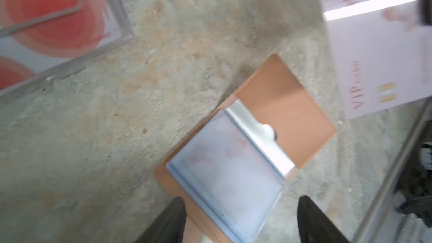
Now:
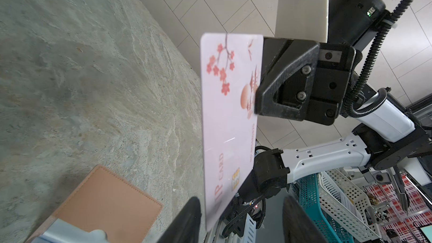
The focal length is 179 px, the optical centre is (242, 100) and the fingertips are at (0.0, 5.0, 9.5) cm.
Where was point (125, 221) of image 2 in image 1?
[292, 130]
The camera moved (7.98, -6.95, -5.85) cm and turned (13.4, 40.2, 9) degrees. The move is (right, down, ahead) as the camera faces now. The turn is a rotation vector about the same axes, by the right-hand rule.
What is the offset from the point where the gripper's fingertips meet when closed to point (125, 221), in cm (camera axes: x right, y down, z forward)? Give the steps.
Match in image 1: (292, 130)
Lens distortion: small
Without the rotation = (292, 130) rotated by (-13.4, -40.2, -9) degrees = (168, 182)
Parallax in x = 168 - 125 = 43 px
Pixels from centre = 168 - 242 = -74 px
Depth = (focal length × move right - pixels from centre × move ahead) / parallax = (179 × 7.98 - (-74) × (-5.85)) / 43 = (1428.42 - 432.9) / 43 = 995.52 / 43 = 23.2 cm
Right of the camera ≈ -15.1 cm
Down from the camera ≈ 14.7 cm
Offset = (right, down, depth) - fingertips = (-15.1, 14.7, 23.2) - (0.0, 5.0, 9.5) = (-15.1, 9.7, 13.7) cm
Between the fingers? no
